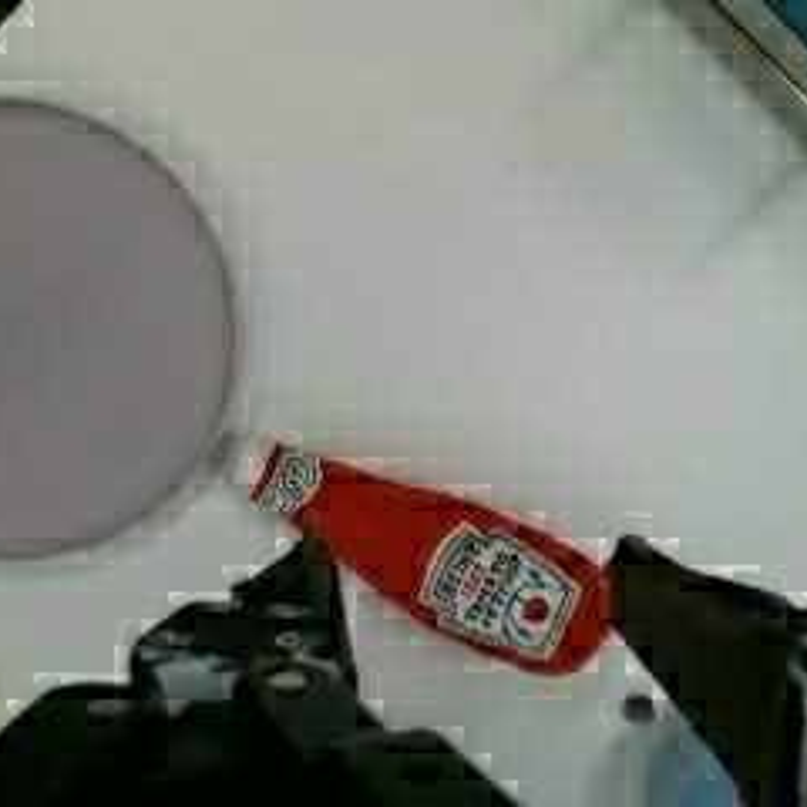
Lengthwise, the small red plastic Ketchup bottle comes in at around 21.2 cm.
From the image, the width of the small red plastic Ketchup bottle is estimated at 5.9 cm.
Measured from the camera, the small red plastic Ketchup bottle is 52.6 cm away.
